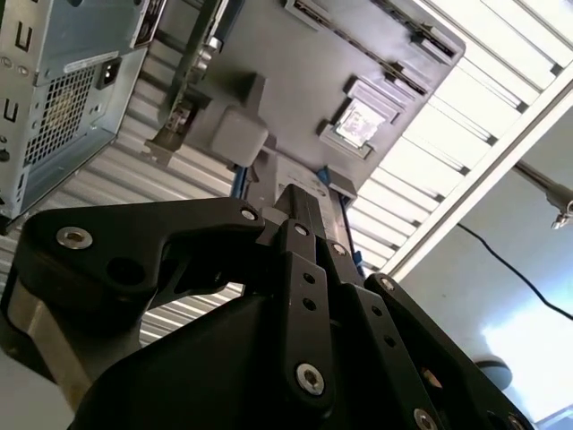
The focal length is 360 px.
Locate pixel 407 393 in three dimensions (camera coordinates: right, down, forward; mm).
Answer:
(23, 34, 67)

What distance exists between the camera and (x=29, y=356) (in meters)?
0.073

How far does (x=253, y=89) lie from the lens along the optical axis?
273mm

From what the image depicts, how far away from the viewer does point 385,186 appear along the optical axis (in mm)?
391

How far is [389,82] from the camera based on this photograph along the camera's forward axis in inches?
12.67

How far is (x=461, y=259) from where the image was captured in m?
1.497

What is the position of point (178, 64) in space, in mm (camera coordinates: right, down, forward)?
(-98, -137, 322)

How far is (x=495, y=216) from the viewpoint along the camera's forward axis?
1.365 meters

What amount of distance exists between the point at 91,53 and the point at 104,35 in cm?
1.4

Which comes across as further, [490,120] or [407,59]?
[490,120]

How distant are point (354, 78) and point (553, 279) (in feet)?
5.631

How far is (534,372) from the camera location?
1950 mm

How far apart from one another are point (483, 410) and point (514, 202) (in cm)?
150.4

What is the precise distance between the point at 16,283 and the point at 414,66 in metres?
0.332

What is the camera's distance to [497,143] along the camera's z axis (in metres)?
0.366

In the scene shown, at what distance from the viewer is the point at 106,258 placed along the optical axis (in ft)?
0.228

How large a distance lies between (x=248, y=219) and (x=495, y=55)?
1.075 feet

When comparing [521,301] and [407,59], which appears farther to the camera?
[521,301]

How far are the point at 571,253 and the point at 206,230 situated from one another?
1850 millimetres

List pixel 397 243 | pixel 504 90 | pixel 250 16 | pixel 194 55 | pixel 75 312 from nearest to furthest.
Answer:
1. pixel 75 312
2. pixel 194 55
3. pixel 250 16
4. pixel 504 90
5. pixel 397 243

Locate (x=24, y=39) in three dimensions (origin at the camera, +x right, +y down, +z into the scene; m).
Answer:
(-0.116, -0.077, 0.155)

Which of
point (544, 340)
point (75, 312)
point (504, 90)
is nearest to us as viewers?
point (75, 312)

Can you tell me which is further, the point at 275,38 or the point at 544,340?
the point at 544,340
